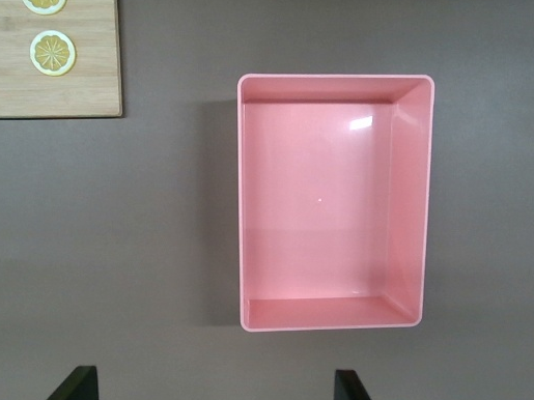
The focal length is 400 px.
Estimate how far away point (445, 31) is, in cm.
57.2
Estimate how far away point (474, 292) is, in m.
0.632
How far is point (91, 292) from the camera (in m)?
0.607
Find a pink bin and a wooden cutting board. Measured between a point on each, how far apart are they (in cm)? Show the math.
Pink bin: pixel (334, 146), depth: about 59.0 cm
Wooden cutting board: pixel (17, 89), depth: about 55.1 cm
Difference in the image plane: about 45.3 cm
Depth difference = 59.0 - 55.1 = 3.9 cm
Straight-line distance = sqrt(difference in the image plane^2 + depth difference^2) = sqrt(45.3^2 + 3.9^2) = 45.5 cm
